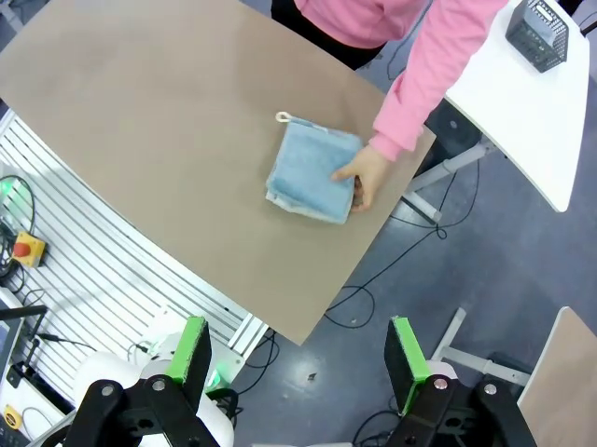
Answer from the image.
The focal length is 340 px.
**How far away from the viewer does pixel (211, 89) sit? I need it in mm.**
Pixel (211, 89) sits about 701 millimetres away.

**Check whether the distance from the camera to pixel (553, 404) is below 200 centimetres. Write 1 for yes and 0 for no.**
1

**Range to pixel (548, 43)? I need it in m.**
Roughly 0.800 metres from the viewpoint.

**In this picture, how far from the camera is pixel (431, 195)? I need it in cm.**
172.2 centimetres.

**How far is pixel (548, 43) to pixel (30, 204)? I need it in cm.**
About 170.6 centimetres.

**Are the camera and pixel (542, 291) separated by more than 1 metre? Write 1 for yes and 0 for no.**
1

